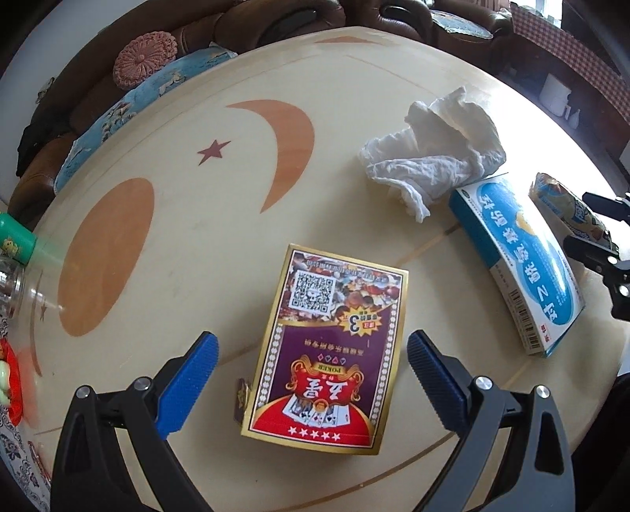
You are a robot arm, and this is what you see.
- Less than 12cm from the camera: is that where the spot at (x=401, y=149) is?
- No
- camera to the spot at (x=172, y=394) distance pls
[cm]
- 6.6cm
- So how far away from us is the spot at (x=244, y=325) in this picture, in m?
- 0.134m
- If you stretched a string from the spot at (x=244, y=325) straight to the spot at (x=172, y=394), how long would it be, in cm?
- 7.0cm
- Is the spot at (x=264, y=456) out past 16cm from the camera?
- No
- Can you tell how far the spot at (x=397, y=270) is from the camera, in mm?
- 108mm
